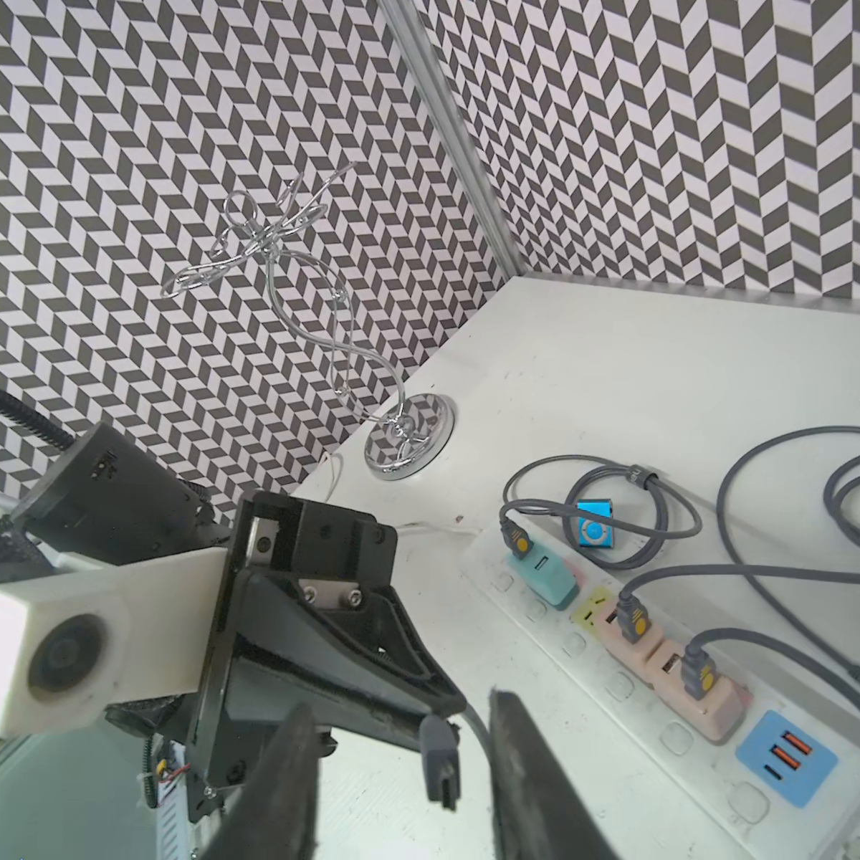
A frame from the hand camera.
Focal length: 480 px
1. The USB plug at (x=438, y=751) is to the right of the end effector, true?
Yes.
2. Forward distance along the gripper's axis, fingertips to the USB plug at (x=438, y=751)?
1.0 cm.
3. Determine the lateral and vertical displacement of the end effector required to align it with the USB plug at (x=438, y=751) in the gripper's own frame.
Right: 1.1 cm, down: 2.2 cm.
